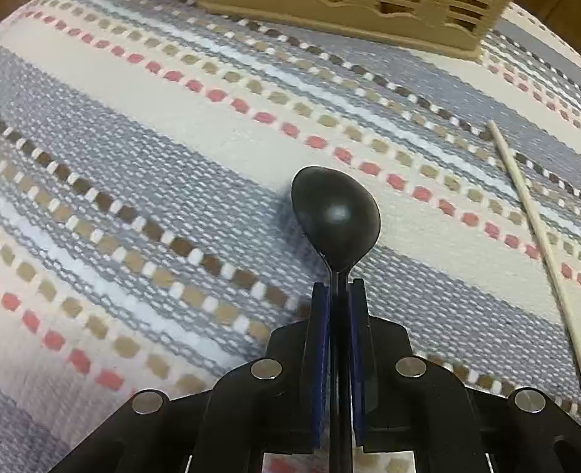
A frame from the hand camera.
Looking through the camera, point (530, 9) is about thirty-seven centimetres away.
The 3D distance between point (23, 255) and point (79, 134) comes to six centimetres.
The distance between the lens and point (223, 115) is sixteen centimetres.
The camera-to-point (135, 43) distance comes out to seventeen centimetres.
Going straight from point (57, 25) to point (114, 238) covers fifteen centimetres.
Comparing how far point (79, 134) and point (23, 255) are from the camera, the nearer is point (23, 255).
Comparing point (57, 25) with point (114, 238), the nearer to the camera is point (114, 238).
